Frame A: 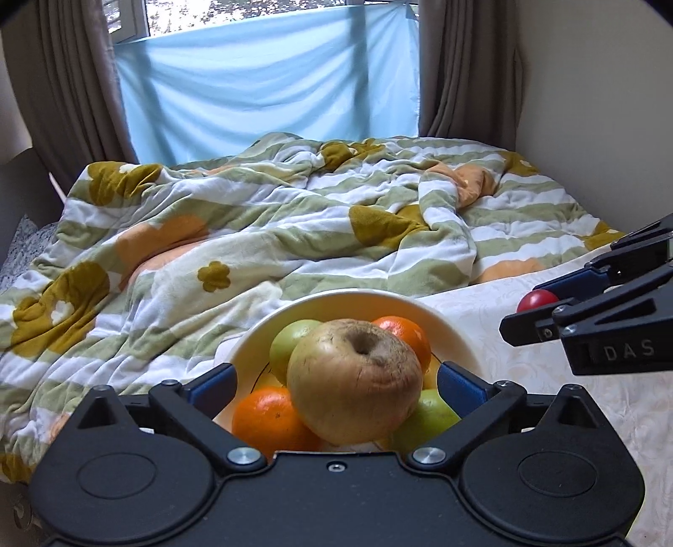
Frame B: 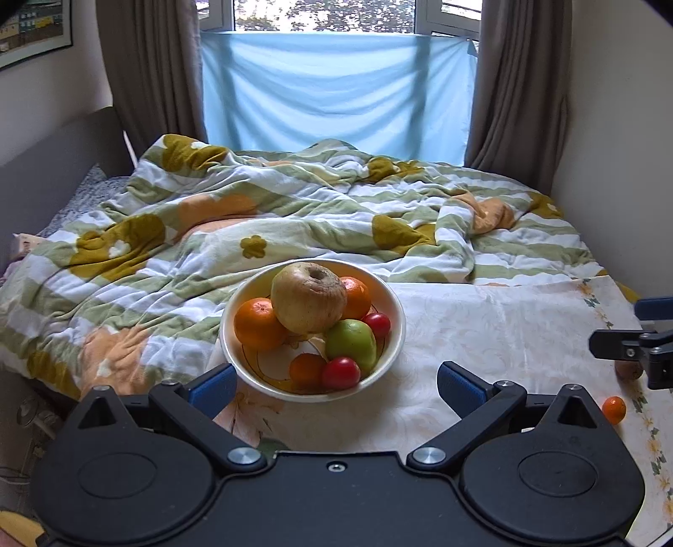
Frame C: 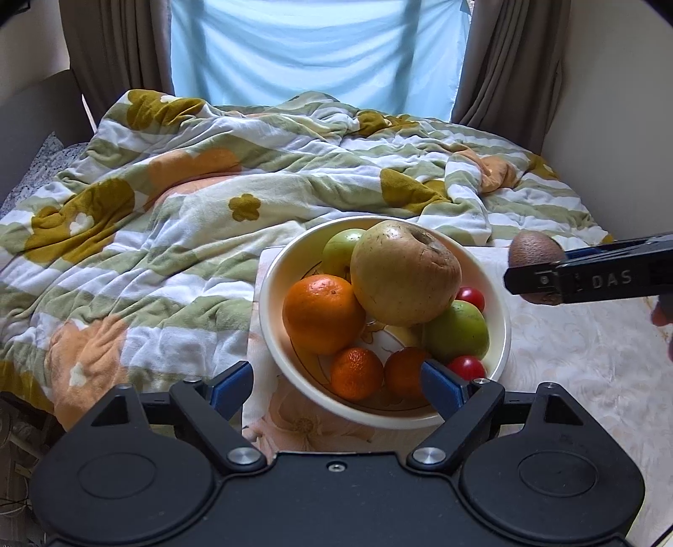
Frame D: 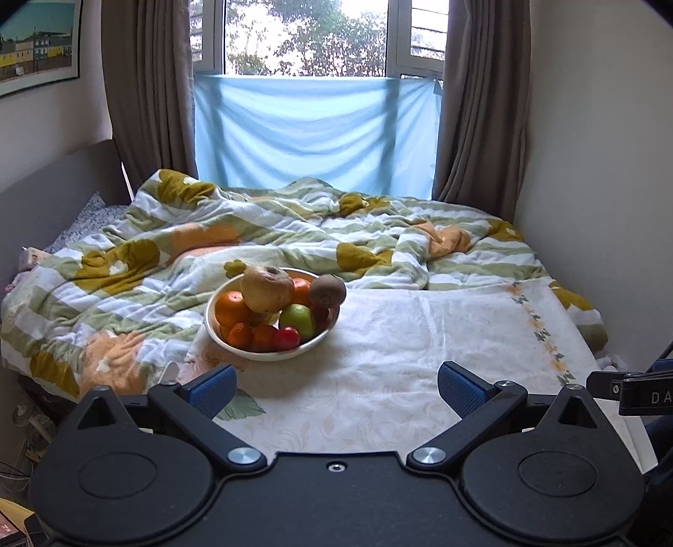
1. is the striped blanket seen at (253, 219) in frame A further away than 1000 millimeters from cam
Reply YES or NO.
NO
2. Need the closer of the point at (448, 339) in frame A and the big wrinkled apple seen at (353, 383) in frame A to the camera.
big wrinkled apple seen at (353, 383) in frame A
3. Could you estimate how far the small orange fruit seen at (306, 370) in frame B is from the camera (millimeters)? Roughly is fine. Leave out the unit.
272
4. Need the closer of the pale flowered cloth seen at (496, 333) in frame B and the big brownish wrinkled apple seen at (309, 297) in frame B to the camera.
big brownish wrinkled apple
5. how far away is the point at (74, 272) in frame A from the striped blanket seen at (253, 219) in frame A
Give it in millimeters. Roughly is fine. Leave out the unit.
465
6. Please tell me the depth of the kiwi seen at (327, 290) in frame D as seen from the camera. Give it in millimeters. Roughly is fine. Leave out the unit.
414
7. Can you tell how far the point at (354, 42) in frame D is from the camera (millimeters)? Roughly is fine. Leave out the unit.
1171
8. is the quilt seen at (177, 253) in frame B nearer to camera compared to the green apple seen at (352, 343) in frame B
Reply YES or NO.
NO
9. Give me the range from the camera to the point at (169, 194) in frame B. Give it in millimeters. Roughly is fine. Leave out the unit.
864
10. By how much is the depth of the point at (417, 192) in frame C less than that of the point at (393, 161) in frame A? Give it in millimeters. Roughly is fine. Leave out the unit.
232
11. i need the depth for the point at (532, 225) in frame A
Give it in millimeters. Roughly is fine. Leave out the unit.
668
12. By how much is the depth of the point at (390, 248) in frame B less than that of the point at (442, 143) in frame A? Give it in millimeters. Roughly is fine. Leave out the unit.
298
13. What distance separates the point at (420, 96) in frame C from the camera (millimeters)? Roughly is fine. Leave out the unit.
1199
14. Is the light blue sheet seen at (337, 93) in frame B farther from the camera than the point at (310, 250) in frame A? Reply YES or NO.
YES
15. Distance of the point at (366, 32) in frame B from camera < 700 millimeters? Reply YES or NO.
NO
